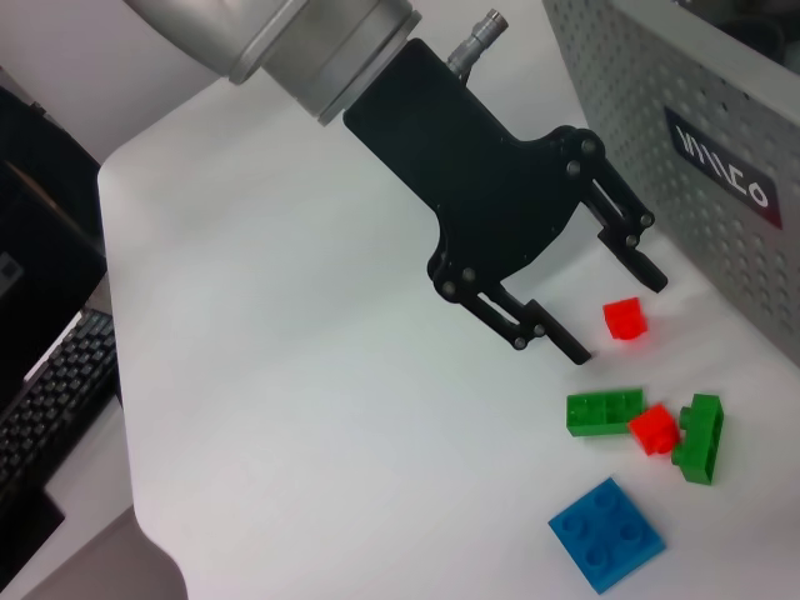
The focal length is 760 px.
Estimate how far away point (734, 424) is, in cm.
29.8
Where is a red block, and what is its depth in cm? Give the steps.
Position in the image: (624, 318)
Opposite edges: (621, 300), (630, 340)
Span in pixels = √((630 − 621)² + (340 − 300)²) = 41 px
Real span ≈ 1.8 cm
Depth = focal length × real span ÷ span in pixels = 760 × 1.8 ÷ 41 = 33.4 cm
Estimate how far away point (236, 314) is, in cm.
47.1
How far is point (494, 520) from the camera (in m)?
0.318
